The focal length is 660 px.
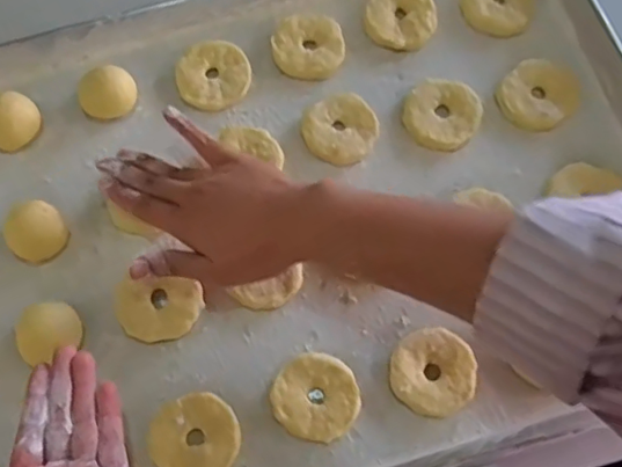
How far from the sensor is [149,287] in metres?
0.465

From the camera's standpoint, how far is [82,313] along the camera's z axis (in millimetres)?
459

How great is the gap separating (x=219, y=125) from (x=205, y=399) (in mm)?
215

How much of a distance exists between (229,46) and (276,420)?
296 mm

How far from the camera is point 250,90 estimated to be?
21.32 inches

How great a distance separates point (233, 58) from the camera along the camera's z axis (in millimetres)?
540

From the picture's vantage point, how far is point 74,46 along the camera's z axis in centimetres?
51.9

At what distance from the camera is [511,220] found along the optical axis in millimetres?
358

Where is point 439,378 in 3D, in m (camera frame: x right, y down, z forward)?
(0.087, 0.099, 0.463)

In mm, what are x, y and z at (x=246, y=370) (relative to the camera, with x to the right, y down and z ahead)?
(-45, 95, 458)

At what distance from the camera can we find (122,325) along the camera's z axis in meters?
0.454

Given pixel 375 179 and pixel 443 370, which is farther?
pixel 375 179

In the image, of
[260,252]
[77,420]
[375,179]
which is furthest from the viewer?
[375,179]

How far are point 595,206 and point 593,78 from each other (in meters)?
0.243

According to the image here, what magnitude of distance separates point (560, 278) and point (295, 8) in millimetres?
329

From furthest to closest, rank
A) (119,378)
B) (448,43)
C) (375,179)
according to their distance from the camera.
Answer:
(448,43) → (375,179) → (119,378)

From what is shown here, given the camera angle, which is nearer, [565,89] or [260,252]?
[260,252]

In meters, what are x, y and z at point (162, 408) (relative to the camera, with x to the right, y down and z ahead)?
(-0.100, 0.118, 0.434)

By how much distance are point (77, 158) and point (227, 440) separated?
0.245 metres

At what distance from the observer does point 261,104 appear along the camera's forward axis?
0.539m

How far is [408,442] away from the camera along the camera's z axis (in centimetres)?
45.3

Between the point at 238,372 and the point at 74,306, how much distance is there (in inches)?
5.02

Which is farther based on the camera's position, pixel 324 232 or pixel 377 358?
pixel 377 358
